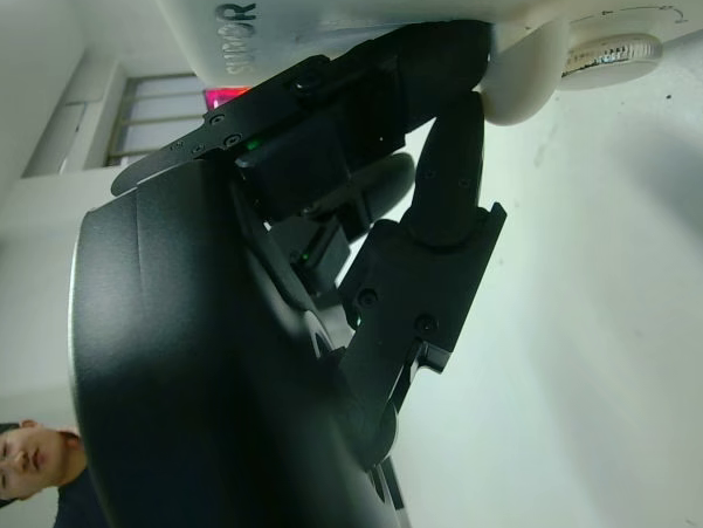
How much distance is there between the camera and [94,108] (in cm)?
264.9

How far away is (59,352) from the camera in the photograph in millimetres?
1718

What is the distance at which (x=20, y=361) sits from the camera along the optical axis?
1682 mm

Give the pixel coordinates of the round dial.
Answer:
(611, 55)

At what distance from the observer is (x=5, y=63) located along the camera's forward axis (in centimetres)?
215.5

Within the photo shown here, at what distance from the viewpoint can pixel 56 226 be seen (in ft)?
6.886

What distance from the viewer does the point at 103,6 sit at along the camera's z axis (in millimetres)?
2662

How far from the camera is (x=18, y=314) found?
1.803 meters

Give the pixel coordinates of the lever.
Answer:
(521, 82)

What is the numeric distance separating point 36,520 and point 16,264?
137.6cm

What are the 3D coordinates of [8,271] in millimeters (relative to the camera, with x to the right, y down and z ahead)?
(-2008, 43, 1928)

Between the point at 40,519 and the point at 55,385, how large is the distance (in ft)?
1.867

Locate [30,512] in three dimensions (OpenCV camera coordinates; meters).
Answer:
(-1.418, 1.100, 1.450)

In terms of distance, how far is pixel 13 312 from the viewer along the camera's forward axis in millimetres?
1808
